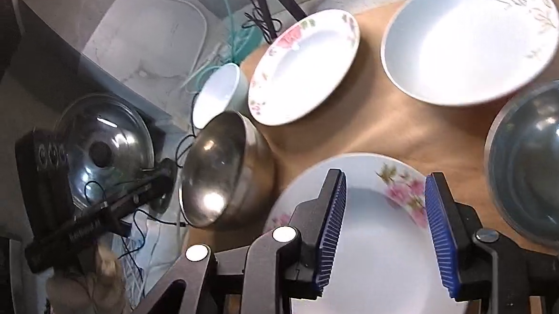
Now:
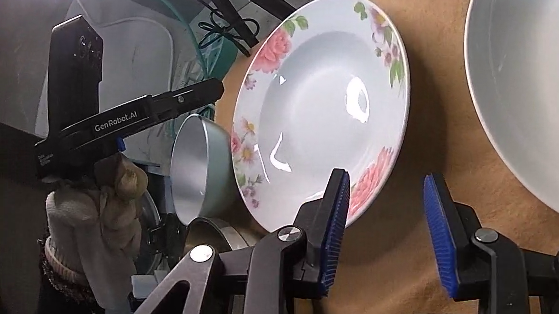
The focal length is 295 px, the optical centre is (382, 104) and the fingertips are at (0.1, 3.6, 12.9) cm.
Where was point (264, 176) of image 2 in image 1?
[267, 102]
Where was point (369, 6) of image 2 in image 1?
[349, 17]
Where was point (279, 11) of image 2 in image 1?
[299, 16]
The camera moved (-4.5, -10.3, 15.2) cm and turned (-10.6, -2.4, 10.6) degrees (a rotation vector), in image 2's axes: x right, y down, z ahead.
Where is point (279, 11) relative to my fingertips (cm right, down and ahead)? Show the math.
Match in image 1: (299, 16)
Lens distortion: significant, but it mostly cancels in the depth
With the camera's turn undone = (299, 16) rotated by (10.6, 2.4, -10.6) degrees = (286, -28)
Shift in y = -28 - 11 = -39 px
Pixels from centre = -28 - 104 = -132 px
Depth = (focal length * move down - pixels from centre * move ahead) / shift = (295 * (-10.3) - (-132) * 15.2) / (-39) = (-3038.5 - (-2006.4)) / (-39) = -1032.1 / (-39) = 26.5 cm
Right of the camera ~ -10.1 cm
Down from the camera ~ -9.0 cm
From the fingertips = (right, down, depth) - fingertips = (-10.1, -9.0, 26.5) - (0.1, 3.6, 12.9) = (-10.2, -12.6, 13.6) cm
Is that point where the fingertips would close? no
